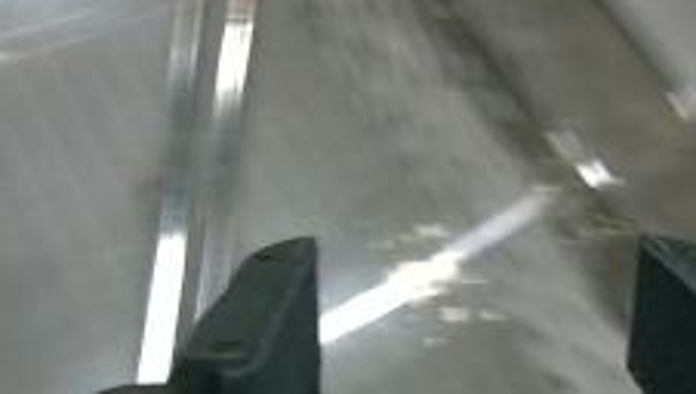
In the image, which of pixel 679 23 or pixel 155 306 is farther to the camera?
pixel 679 23

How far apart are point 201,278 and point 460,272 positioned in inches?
3.13

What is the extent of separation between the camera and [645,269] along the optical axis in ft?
0.305

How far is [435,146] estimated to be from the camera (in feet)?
0.766

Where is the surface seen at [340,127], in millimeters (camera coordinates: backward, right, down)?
(-232, -2, -23)

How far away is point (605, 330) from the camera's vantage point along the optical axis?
20.8cm

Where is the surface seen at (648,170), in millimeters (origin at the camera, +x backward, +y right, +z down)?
(-239, 112, -10)

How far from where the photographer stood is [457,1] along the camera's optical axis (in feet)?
0.876

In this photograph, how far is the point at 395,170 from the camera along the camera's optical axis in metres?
0.226

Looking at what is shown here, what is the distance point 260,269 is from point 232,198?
0.413ft

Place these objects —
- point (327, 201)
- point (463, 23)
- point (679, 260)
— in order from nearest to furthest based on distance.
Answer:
point (679, 260)
point (327, 201)
point (463, 23)

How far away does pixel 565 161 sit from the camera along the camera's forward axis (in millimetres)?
236

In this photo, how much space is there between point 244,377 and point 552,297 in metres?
0.164

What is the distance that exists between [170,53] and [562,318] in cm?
15.9

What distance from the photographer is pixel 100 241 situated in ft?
0.668

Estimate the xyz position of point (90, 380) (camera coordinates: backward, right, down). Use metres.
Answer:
(-0.185, -0.068, 0.049)

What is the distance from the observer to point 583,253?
0.721 ft

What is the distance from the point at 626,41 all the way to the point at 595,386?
0.483 feet

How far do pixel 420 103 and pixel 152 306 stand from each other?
0.372ft

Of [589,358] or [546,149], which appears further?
[546,149]

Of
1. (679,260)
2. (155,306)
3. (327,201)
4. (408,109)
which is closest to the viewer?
(679,260)

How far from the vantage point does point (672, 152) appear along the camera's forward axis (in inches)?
9.63

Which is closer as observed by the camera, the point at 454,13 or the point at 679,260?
the point at 679,260
